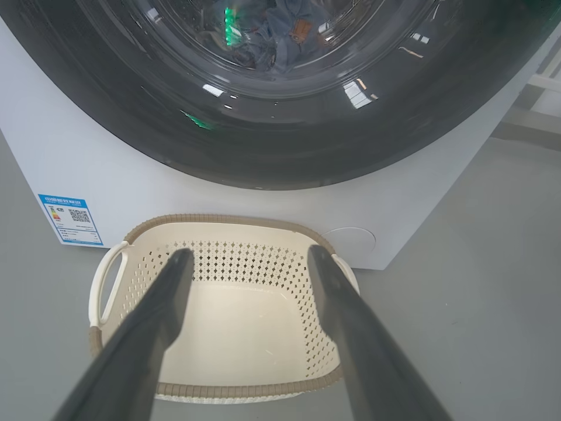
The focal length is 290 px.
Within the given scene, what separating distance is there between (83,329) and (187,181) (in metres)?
0.260

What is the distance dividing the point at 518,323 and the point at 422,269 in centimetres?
18.4

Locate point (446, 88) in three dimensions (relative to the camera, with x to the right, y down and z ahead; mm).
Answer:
(149, -110, 263)

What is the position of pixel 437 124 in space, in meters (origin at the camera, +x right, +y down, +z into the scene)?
(0.150, -0.082, 0.281)

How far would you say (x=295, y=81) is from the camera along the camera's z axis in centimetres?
31.6

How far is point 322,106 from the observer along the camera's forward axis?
299mm

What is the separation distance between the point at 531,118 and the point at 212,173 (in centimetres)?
145.9

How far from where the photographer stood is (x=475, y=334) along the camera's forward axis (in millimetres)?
506

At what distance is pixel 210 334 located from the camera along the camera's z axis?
420mm

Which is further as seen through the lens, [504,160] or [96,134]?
[504,160]

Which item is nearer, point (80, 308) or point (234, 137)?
point (234, 137)

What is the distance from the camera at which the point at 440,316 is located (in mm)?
519

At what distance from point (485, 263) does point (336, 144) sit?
0.543m

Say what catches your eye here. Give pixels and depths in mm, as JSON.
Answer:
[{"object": "white washing machine", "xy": [118, 170], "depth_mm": 343}, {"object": "washing machine door", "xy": [259, 147], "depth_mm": 300}, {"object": "blue label sticker", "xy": [71, 218], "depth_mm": 402}, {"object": "clothes", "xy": [288, 29], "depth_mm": 353}, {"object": "basket", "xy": [235, 327], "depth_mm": 435}]

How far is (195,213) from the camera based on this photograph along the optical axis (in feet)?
1.334

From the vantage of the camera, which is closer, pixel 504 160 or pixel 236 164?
pixel 236 164

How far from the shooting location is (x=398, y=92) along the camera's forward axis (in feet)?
0.910

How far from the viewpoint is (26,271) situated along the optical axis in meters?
0.417
